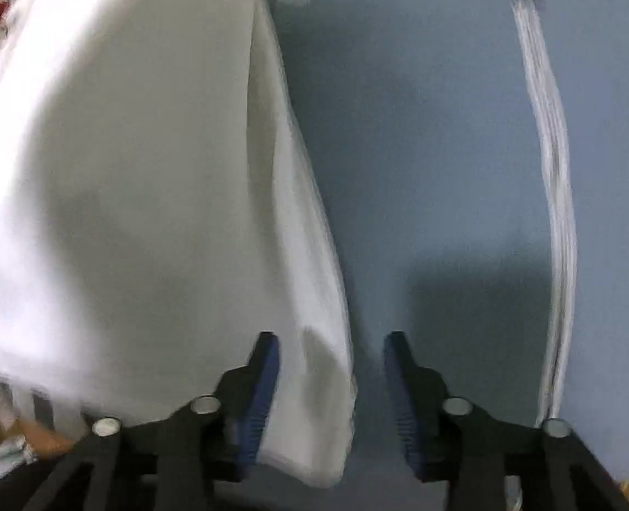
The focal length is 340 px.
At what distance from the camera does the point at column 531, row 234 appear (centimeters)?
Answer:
About 15.0 cm
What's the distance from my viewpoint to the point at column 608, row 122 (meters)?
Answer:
About 0.134 m
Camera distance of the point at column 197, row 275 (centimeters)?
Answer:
About 15.6 cm
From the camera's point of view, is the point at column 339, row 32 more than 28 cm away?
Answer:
No
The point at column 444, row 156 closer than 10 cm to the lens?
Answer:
No
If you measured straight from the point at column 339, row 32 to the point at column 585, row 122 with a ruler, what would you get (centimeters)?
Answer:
About 15.2 cm
